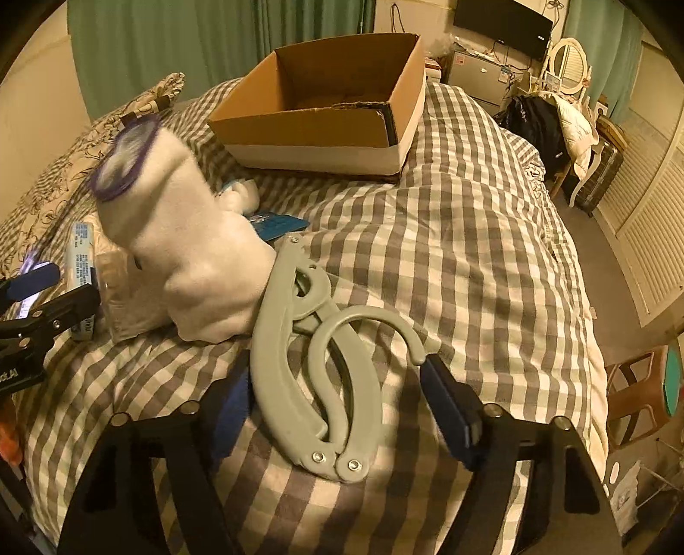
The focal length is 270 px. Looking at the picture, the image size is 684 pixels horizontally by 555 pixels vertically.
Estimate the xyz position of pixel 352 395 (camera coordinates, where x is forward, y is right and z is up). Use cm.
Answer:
(9.4, 0.4, -4.5)

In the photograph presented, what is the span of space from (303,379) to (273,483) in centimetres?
4.5

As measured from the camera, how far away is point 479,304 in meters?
0.143

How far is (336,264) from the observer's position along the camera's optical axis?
16.4cm

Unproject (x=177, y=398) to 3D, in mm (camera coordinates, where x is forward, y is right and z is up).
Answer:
(109, -86, -62)

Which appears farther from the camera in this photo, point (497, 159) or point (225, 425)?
point (497, 159)

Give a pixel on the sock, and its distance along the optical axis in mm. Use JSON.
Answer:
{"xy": [187, 255], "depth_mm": 96}

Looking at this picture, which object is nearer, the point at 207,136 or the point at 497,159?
the point at 497,159

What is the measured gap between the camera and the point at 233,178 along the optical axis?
29.8 centimetres

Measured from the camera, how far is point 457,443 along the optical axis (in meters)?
0.066

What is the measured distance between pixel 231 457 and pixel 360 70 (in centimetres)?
41.3

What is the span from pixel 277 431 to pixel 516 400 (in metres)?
0.117

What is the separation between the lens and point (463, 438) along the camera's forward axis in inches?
2.51

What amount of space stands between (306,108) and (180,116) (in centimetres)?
23.8

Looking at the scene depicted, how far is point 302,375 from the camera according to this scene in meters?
0.103

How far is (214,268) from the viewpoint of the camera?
0.104 m

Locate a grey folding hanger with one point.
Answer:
[299, 354]

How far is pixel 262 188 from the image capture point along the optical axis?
29.3cm
